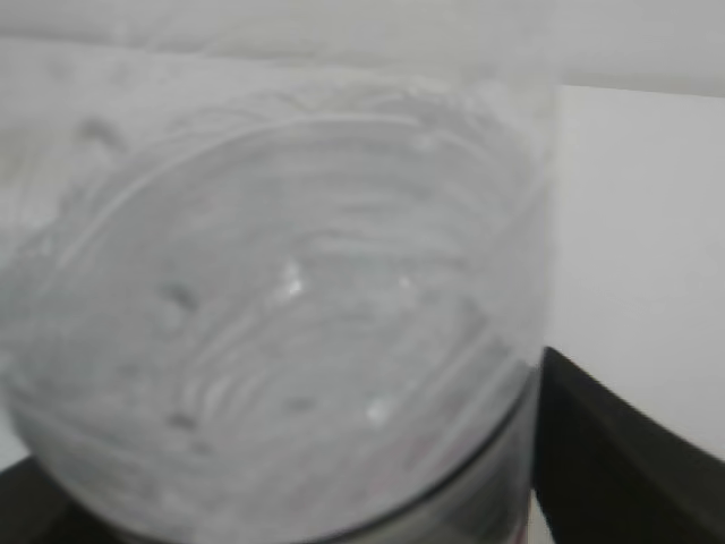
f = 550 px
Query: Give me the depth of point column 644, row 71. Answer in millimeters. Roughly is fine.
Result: 340 mm
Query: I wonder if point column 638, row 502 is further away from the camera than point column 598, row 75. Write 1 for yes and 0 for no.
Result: 0
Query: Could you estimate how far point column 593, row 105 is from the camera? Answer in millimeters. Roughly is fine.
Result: 338 mm
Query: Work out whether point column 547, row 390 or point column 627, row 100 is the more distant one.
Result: point column 627, row 100
